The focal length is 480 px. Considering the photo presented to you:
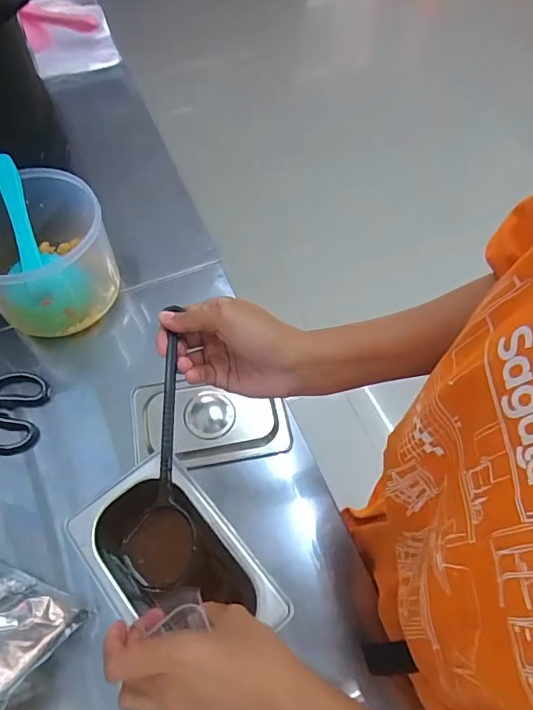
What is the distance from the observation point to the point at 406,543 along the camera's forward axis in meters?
0.358

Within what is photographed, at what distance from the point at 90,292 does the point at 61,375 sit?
0.213 metres

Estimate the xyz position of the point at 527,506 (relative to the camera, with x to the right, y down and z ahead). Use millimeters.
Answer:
(122, 72, 230)

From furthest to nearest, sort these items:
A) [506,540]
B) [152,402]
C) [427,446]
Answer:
[152,402]
[427,446]
[506,540]

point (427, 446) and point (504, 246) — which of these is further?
point (504, 246)

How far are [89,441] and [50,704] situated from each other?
0.391m

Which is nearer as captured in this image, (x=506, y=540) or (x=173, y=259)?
(x=506, y=540)

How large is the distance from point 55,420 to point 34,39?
2.365ft

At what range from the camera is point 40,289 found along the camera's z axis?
1.775ft

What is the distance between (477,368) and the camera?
26.8 centimetres

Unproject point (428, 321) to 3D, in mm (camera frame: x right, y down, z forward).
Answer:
(120, -24, 364)

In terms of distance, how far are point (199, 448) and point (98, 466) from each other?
34.3 centimetres

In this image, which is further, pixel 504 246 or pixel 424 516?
pixel 504 246

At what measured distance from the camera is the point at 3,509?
2.315 ft

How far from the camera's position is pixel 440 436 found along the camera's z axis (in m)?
0.293

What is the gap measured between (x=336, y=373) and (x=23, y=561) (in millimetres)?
601

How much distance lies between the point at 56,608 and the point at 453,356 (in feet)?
1.342

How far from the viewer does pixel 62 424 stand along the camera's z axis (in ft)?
2.467

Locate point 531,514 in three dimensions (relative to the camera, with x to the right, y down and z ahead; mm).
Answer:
(123, 74, 227)

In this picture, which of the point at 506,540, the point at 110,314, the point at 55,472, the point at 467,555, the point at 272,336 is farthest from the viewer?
the point at 55,472

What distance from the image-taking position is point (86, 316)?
0.608m

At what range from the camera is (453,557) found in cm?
27.4

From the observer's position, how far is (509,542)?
235mm
